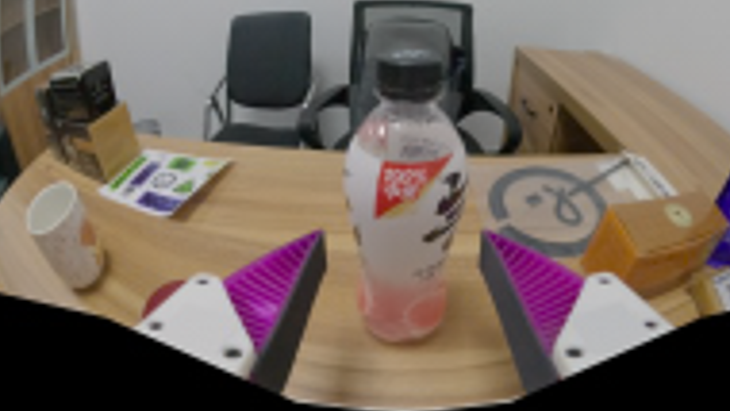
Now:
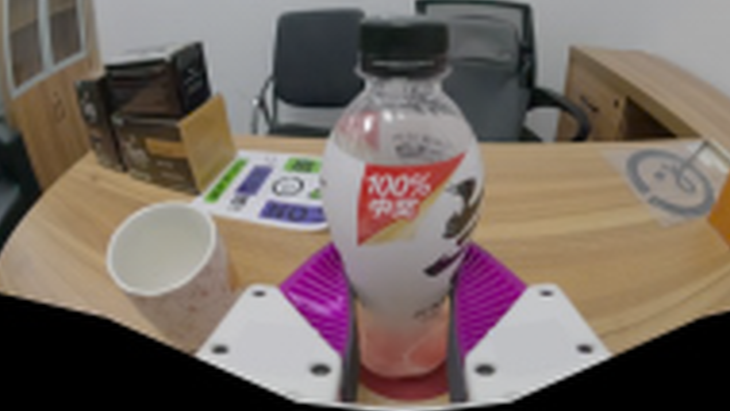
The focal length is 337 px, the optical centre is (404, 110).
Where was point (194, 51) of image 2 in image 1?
[101, 70]
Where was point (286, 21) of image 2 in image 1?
[238, 24]
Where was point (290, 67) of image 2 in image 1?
[240, 68]
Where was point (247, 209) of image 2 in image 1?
[131, 196]
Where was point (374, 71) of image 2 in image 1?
moved
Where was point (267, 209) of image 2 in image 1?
[143, 197]
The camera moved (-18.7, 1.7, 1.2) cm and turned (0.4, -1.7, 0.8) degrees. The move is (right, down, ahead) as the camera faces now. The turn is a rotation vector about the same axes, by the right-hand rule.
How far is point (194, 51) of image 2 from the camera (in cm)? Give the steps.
Match in image 1: (101, 70)
Lens distortion: too large to triangulate
Depth by eye ≈ 32.3 cm
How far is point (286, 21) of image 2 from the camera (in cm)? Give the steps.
Match in image 1: (238, 24)
Lens distortion: too large to triangulate
Depth by eye ≈ 124.9 cm
